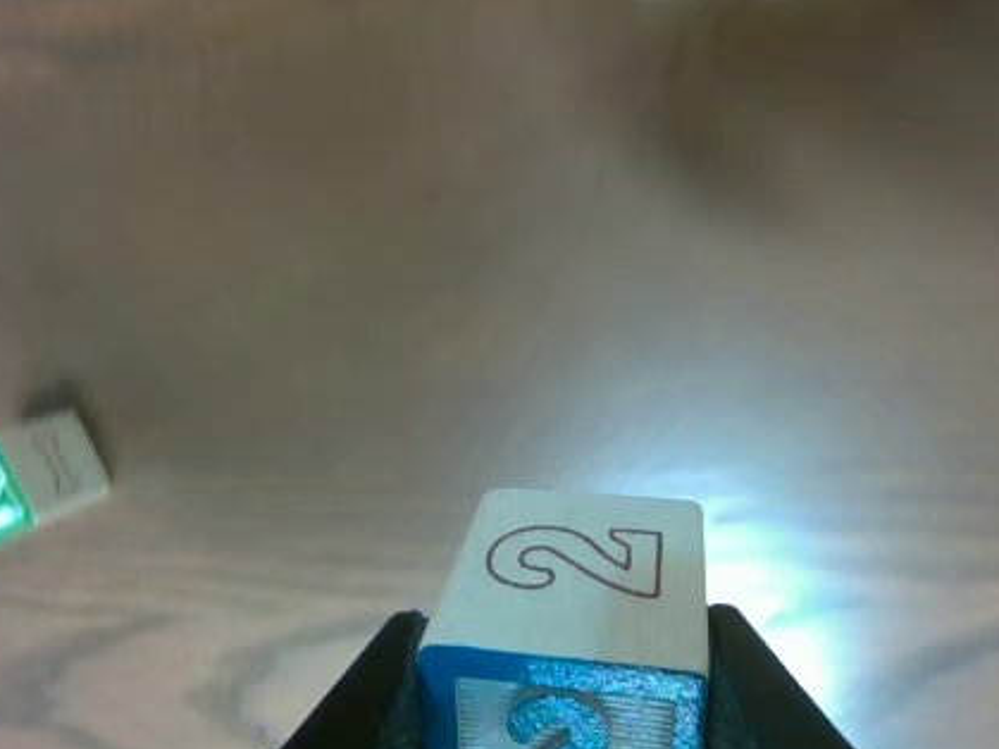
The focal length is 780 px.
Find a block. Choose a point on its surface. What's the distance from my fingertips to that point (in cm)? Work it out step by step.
Where the fingertips would meet: pixel (546, 669), depth ≈ 9.5 cm
Block: pixel (563, 654), depth ≈ 7.6 cm
Forward = object depth - fingertip depth = 7.6 - 9.5 = -1.9 cm
Right of the fingertips ≈ 0.2 cm
Down from the fingertips ≈ -0.8 cm
Distance = √(forward² + right² + down²) = √((-1.9)² + 0.2² + (-0.8)²) = 2.1 cm
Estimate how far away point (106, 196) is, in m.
0.239
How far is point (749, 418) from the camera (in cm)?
20.4
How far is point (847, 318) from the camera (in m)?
0.193
